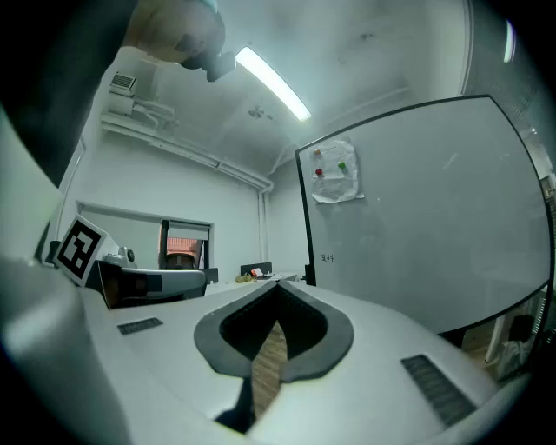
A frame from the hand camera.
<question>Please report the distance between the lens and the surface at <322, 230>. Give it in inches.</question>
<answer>20.1</answer>
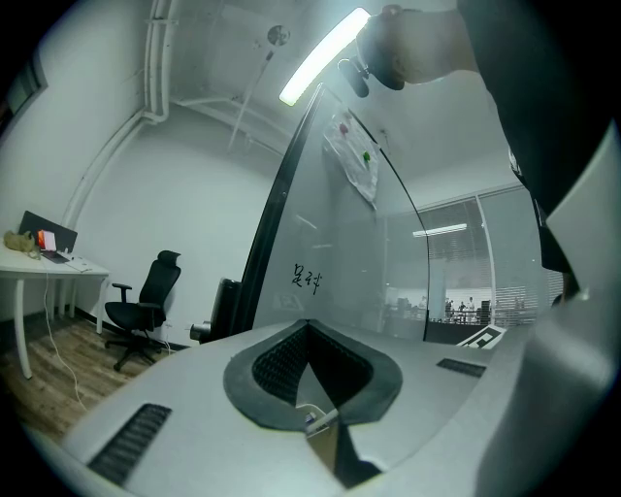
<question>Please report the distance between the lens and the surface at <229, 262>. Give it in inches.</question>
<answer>72.9</answer>
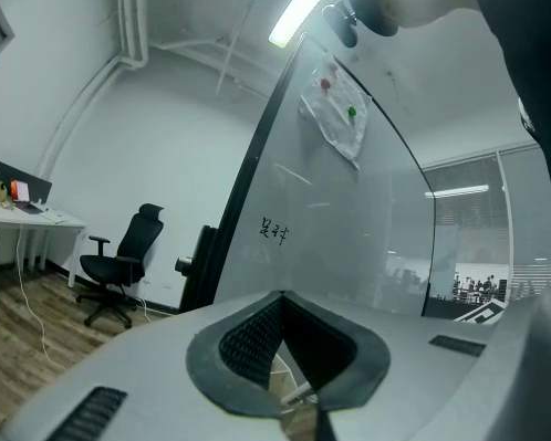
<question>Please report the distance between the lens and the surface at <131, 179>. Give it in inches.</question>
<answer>62.5</answer>
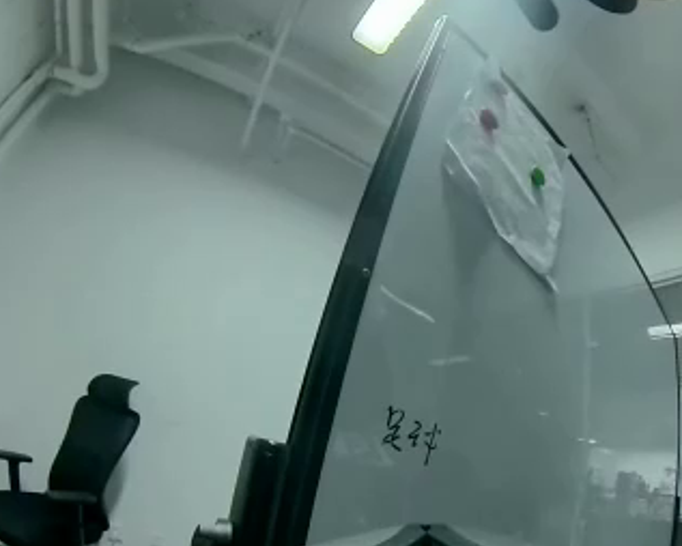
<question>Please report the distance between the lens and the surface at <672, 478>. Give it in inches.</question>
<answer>18.7</answer>
